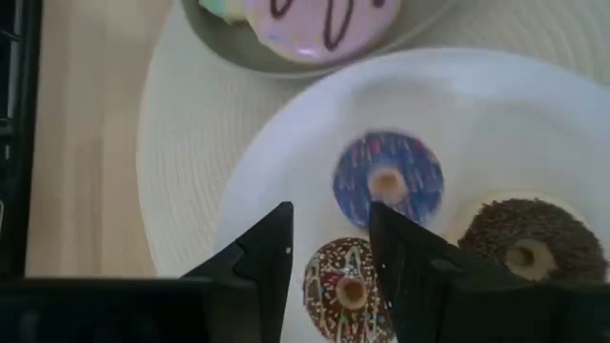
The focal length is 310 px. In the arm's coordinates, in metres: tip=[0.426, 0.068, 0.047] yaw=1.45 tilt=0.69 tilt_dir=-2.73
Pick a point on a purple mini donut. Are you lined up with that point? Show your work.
Purple mini donut: pixel (388, 179)
Going straight down, the gripper lands at: (356, 225)
Gap right in the picture: about 0.015 m
Gap up in the picture: about 0.020 m
Picture right, in the arm's axes = (cos(yaw), sin(yaw)) = (cos(1.45), sin(1.45)) = (0.121, 0.993)
Picture up, in the arm's axes = (-sin(yaw), cos(yaw)) = (-0.993, 0.121)
Move = gap right * picture right + gap up * picture up = 0.015 * (0.121, 0.993) + 0.020 * (-0.993, 0.121) = (-0.018, 0.017) m
Target = tip + move = (0.426, 0.068) + (-0.018, 0.017) = (0.408, 0.085) m
Length of the move = sqrt((-0.018)^2 + 0.017^2) = 0.025 m
Lined up (within 0.02 m)? 0.025 >= 0.02, so no
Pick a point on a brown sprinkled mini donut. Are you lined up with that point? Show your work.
Brown sprinkled mini donut: pixel (347, 292)
Going straight down, the gripper lands at: (356, 225)
Gap right in the picture: about -0.005 m
Gap up in the picture: about -0.029 m
Picture right, in the arm's axes = (cos(yaw), sin(yaw)) = (cos(1.45), sin(1.45)) = (0.121, 0.993)
Picture up, in the arm's axes = (-sin(yaw), cos(yaw)) = (-0.993, 0.121)
Move = gap right * picture right + gap up * picture up = -0.005 * (0.121, 0.993) + (-0.029) * (-0.993, 0.121) = (0.028, -0.008) m
Target = tip + move = (0.426, 0.068) + (0.028, -0.008) = (0.454, 0.060) m
Length of the move = sqrt(0.028^2 + (-0.008)^2) = 0.029 m
Lined up (within 0.02 m)? 0.029 >= 0.02, so no
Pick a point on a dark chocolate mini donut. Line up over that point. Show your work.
Dark chocolate mini donut: pixel (519, 250)
Going straight down, the gripper lands at: (356, 225)
Gap right in the picture: about 0.061 m
Gap up in the picture: about -0.010 m
Picture right, in the arm's axes = (cos(yaw), sin(yaw)) = (cos(1.45), sin(1.45)) = (0.121, 0.993)
Picture up, in the arm's axes = (-sin(yaw), cos(yaw)) = (-0.993, 0.121)
Move = gap right * picture right + gap up * picture up = 0.061 * (0.121, 0.993) + (-0.010) * (-0.993, 0.121) = (0.017, 0.059) m
Target = tip + move = (0.426, 0.068) + (0.017, 0.059) = (0.443, 0.127) m
Length of the move = sqrt(0.017^2 + 0.059^2) = 0.061 m
Lined up before the move (within 0.02 m)? 0.061 >= 0.02, so no
